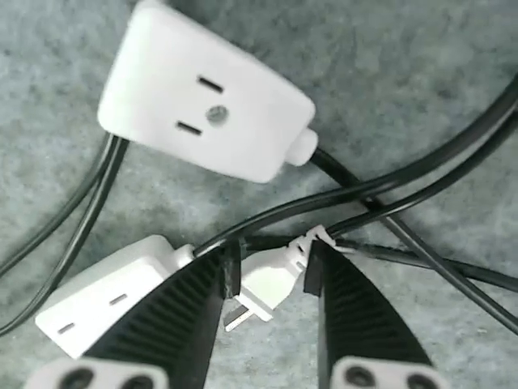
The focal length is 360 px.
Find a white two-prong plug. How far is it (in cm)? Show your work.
Location: (270, 271)
Opposite edges: (250, 256), (290, 292)
Apparent size = sqrt((290 - 250)**2 + (292 - 256)**2) = 54 px
Actual size ~ 2.0 cm
Distance = focal length * actual size / apparent size = 360 * 2.0 / 54 = 13.3 cm
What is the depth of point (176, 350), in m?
0.082
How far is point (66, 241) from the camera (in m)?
0.131
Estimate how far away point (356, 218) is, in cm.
12.1
